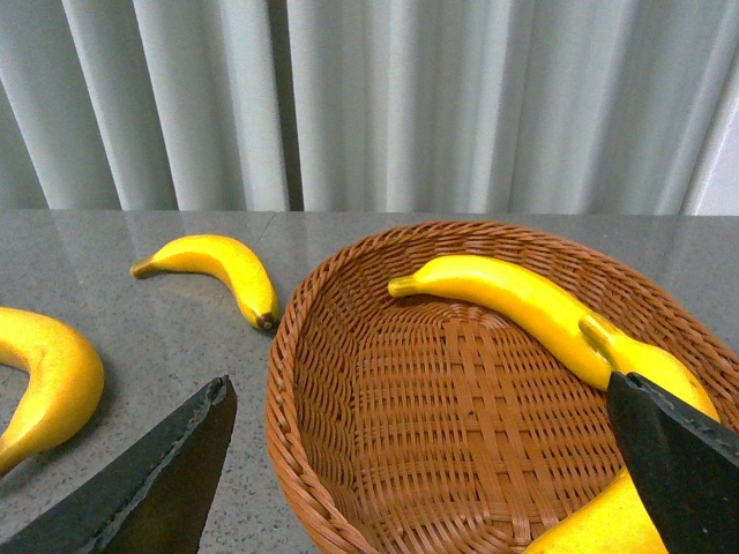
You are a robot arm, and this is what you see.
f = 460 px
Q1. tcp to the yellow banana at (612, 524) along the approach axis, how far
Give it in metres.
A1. 0.033 metres

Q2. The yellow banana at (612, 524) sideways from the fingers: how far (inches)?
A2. 3.5 inches to the right

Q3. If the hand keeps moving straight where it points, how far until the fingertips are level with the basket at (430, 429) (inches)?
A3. 4.7 inches

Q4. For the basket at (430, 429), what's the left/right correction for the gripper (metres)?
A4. 0.028 metres to the right

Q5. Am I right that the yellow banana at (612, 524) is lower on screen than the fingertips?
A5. yes

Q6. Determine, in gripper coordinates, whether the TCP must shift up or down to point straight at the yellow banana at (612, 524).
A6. down

